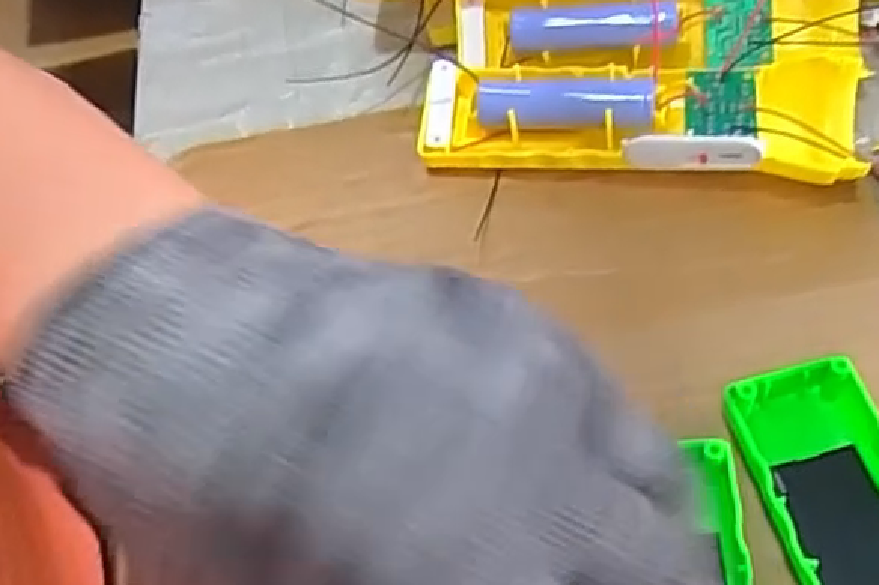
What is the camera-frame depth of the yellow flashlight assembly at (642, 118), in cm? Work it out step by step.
Edge pixels: (419, 118), (855, 118)
Actual size parallel to the image plane: about 16.5 cm
Size in pixels = 855 - 419 = 436 px
Focal length: about 950 px
Depth = focal length * actual size / size in pixels = 950 * 16.5 / 436 = 36.0 cm
